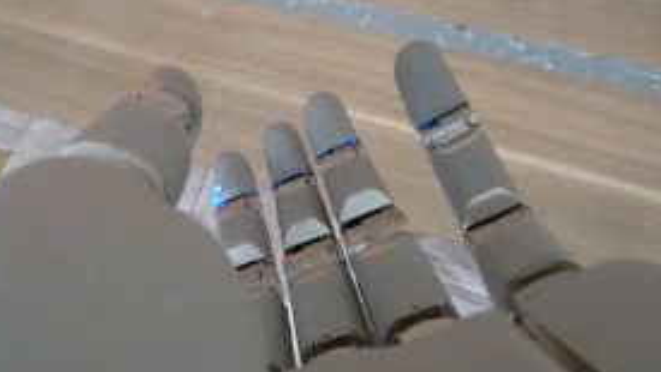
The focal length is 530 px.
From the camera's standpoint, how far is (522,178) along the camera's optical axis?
1.419 ft

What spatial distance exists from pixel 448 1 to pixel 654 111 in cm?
13.3

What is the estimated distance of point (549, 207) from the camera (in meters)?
0.457

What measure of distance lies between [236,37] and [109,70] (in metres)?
0.150

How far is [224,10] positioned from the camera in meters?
0.347

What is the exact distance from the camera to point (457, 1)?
0.990 ft

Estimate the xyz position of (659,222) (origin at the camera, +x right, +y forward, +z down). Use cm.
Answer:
(22.9, 43.6, 2.6)

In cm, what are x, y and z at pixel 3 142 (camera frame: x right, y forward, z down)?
(-37.1, 55.3, -4.7)

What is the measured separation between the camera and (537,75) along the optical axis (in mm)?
336

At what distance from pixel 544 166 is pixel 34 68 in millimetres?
441

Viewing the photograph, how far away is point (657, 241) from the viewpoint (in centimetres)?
46.1

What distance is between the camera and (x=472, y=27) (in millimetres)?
315

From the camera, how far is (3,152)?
54.9 cm

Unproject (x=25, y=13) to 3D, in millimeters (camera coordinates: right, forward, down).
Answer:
(-246, 402, -129)

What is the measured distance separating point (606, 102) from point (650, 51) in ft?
0.139

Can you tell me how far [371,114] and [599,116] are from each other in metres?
0.138

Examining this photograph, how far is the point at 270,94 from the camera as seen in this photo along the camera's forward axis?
0.418 m
